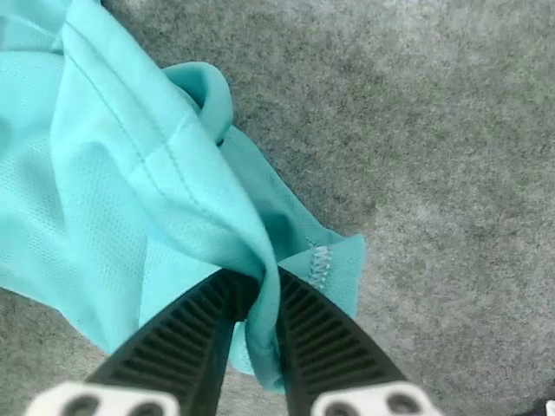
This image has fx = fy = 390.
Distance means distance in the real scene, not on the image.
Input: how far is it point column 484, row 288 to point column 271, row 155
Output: The distance from point column 484, row 288 to point column 271, row 155 is 0.143 m.
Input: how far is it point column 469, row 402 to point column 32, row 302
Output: The distance from point column 469, row 402 to point column 32, row 302 is 0.271 m.
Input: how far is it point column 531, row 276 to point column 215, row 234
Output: The distance from point column 531, row 276 to point column 215, row 234 is 0.188 m.
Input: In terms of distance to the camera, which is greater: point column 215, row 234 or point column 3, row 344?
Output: In this photo, of point column 215, row 234 and point column 3, row 344, the more distant one is point column 3, row 344.
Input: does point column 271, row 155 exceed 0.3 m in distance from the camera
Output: no
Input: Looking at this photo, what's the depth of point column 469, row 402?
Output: Along the camera's viewing axis, point column 469, row 402 is 0.245 m out.
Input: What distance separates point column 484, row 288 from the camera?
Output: In this image, the depth of point column 484, row 288 is roughly 0.224 m.
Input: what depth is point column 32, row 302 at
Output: In camera coordinates, point column 32, row 302 has a depth of 0.228 m.
